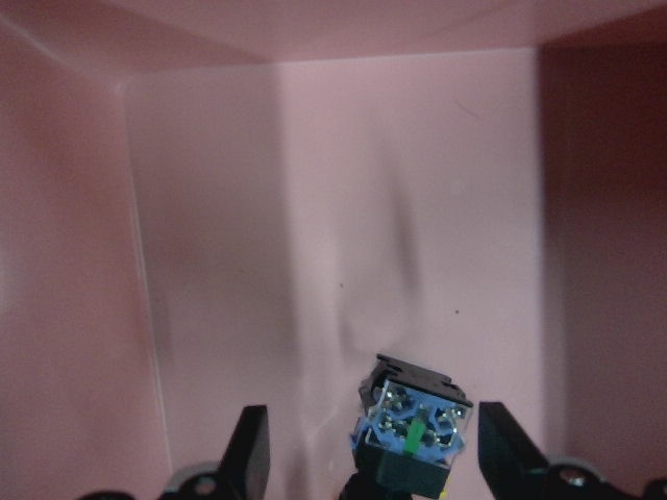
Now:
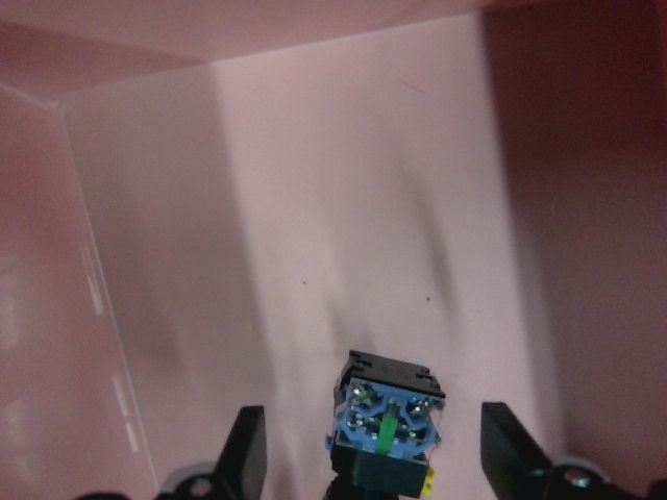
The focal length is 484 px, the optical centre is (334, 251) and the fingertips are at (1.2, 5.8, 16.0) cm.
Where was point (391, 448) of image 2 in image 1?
[416, 451]
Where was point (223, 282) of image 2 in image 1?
[262, 278]
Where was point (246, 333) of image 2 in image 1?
[279, 329]
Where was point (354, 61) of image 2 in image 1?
[415, 79]
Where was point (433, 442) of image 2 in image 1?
[456, 448]
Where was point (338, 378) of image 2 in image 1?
[365, 380]
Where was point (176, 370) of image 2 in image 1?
[206, 358]
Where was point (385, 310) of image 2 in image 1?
[415, 319]
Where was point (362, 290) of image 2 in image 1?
[395, 297]
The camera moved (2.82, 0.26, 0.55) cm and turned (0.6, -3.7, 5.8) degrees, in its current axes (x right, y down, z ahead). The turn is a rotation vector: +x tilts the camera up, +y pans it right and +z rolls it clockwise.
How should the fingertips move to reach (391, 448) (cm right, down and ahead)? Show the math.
Match in image 1: (416, 451)
Lens distortion: small
Corrected for the turn = (416, 451) rotated by (-0.6, 3.7, -5.8) degrees = (469, 449)
Parallax in x = 469 - 391 = 78 px
Pixels from centre = 469 - 334 = 135 px
Depth = (focal length * move right - pixels from centre * move ahead) / parallax = (484 * 2.82 - 135 * 0.55) / 78 = (1364.88 - 74.25) / 78 = 1290.63 / 78 = 16.5 cm
Right of the camera = (x - centre x) * depth / focal length = (391 - 334) * 16.5 / 484 = 1.9 cm
Down from the camera = (y - centre y) * depth / focal length = (448 - 251) * 16.5 / 484 = 6.7 cm
From the fingertips = (right, down, depth) - fingertips = (1.9, 6.7, 16.5) - (1.2, 5.8, 16.0) = (0.7, 0.9, 0.5) cm
Would the fingertips close on that exact spot? maybe
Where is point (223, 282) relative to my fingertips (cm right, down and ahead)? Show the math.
Match in image 1: (262, 278)
Lens distortion: small
Corrected for the turn = (262, 278) rotated by (-0.6, 3.7, -5.8) degrees = (297, 288)
Parallax in x = 297 - 223 = 74 px
Pixels from centre = 297 - 334 = -37 px
Depth = (focal length * move right - pixels from centre * move ahead) / parallax = (484 * 2.82 - (-37) * 0.55) / 74 = (1364.88 - (-20.35)) / 74 = 1385.23 / 74 = 18.7 cm
Right of the camera = (x - centre x) * depth / focal length = (223 - 334) * 18.7 / 484 = -4.3 cm
Down from the camera = (y - centre y) * depth / focal length = (282 - 251) * 18.7 / 484 = 1.2 cm
From the fingertips = (right, down, depth) - fingertips = (-4.3, 1.2, 18.7) - (1.2, 5.8, 16.0) = (-5.5, -4.6, 2.7) cm
Would the fingertips close on that exact spot? no
